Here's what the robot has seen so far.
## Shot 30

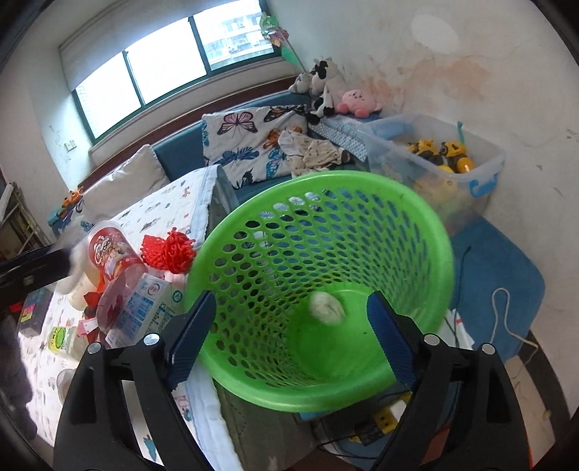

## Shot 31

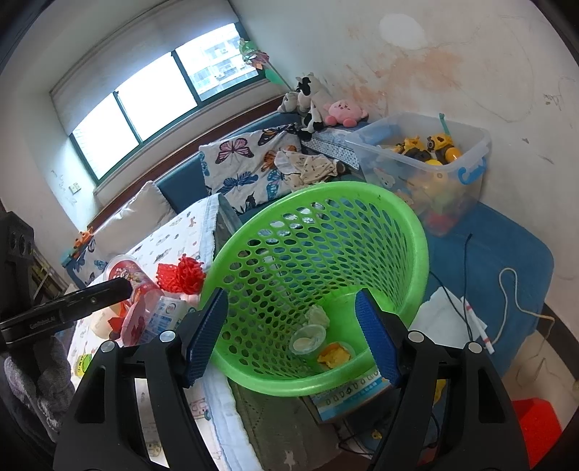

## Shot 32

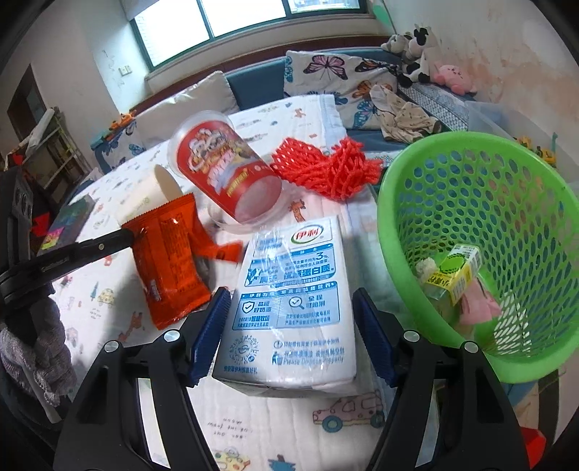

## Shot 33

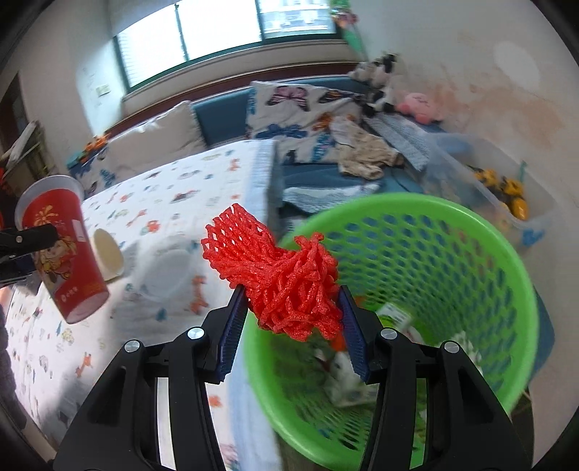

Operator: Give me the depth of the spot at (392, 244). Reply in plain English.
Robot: The spot at (392, 244) sits about 26.3 centimeters away.
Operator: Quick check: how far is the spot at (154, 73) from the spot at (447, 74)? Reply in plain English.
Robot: My estimate is 223.2 centimeters.
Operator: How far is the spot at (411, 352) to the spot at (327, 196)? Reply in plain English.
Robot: Just about 76.3 centimeters.
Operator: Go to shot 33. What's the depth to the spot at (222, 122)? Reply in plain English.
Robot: Approximately 107.3 centimeters.
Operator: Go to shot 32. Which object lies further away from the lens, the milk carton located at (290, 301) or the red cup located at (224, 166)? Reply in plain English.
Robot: The red cup, by depth.
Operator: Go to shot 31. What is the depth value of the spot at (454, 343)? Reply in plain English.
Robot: Roughly 33.0 centimeters.
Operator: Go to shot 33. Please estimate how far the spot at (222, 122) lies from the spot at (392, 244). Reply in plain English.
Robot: ~113.9 centimeters
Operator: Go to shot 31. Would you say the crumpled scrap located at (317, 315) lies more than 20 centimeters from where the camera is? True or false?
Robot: true
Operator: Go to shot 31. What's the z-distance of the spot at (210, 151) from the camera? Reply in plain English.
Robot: 115.6 centimeters from the camera.
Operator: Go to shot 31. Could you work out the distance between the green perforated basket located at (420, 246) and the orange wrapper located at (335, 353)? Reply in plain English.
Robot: ~24.3 centimeters
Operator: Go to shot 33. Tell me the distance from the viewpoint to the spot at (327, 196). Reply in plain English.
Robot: 79.9 centimeters.
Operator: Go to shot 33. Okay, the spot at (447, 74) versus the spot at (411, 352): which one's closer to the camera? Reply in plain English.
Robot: The spot at (411, 352) is in front.
